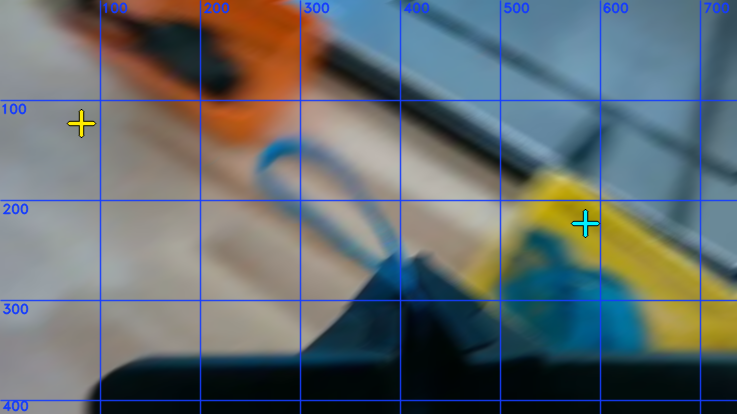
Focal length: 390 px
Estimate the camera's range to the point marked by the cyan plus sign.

0.259 m

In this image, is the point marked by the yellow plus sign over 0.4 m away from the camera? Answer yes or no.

no

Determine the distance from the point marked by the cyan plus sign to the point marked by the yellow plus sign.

0.369 m

